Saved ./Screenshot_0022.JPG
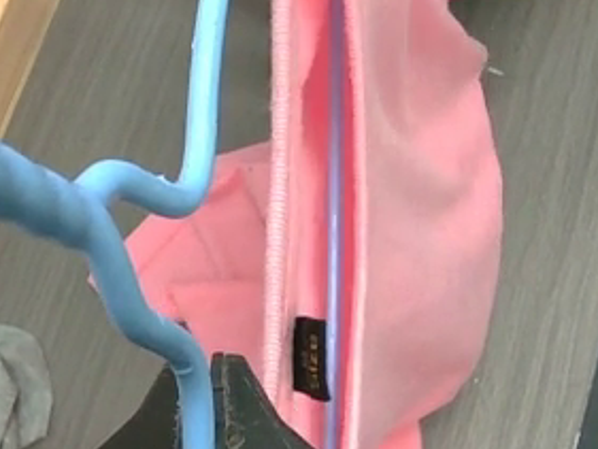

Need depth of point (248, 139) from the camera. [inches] 21.5 in
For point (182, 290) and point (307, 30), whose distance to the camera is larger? Point (182, 290)
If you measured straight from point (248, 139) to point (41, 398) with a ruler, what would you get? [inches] 8.3 in
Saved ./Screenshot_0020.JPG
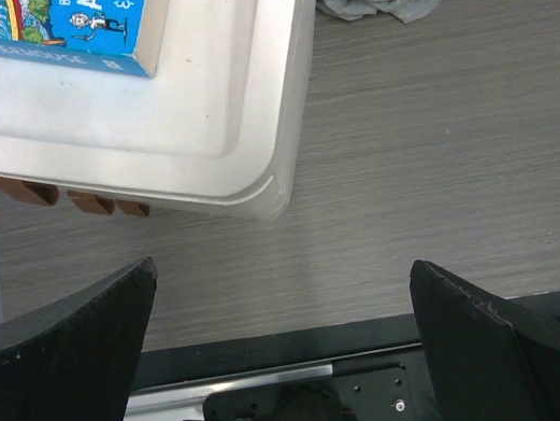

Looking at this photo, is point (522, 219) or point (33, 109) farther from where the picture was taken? Point (522, 219)
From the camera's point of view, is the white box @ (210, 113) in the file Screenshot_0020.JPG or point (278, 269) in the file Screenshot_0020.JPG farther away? Point (278, 269) in the file Screenshot_0020.JPG
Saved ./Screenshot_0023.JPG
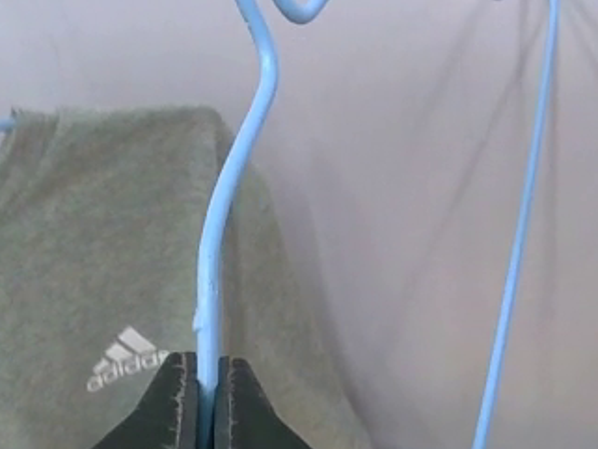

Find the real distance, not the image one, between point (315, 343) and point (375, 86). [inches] 7.0 in
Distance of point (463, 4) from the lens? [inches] 13.6 in
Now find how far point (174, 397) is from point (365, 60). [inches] 11.5 in
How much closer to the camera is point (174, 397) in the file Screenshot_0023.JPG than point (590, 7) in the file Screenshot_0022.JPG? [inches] 16.7 in
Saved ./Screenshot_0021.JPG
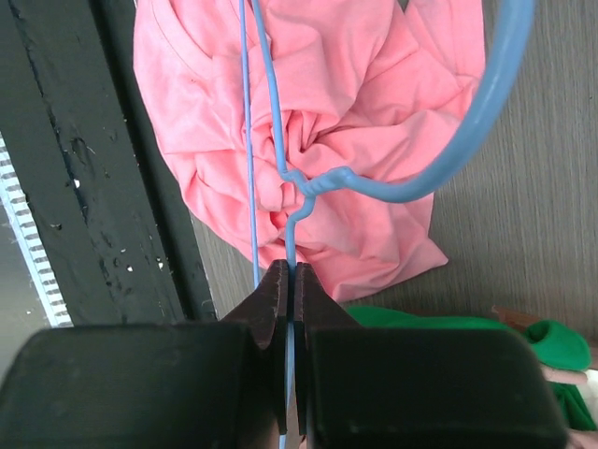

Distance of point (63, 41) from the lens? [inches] 11.4 in
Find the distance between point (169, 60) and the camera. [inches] 10.8 in
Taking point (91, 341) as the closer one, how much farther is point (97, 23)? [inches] 10.1 in
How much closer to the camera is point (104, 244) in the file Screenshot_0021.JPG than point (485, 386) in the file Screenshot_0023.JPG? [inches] 7.4 in
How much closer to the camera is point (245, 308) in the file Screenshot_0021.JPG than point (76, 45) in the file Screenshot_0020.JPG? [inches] 2.8 in
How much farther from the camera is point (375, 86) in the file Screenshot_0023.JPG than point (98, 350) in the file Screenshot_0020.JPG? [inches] 11.1 in
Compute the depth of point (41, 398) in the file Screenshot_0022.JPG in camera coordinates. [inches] 19.8 in
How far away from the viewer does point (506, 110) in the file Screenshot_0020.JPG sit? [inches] 16.4 in
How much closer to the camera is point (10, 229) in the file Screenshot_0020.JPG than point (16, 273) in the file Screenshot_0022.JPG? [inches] 4.2 in
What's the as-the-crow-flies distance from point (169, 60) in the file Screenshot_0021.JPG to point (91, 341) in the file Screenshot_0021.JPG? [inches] 11.3 in
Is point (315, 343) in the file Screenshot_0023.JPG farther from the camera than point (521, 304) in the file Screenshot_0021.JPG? Yes
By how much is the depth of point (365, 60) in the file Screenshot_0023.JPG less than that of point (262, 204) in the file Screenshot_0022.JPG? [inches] 4.9 in
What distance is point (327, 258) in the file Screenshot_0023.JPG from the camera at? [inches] 19.1 in
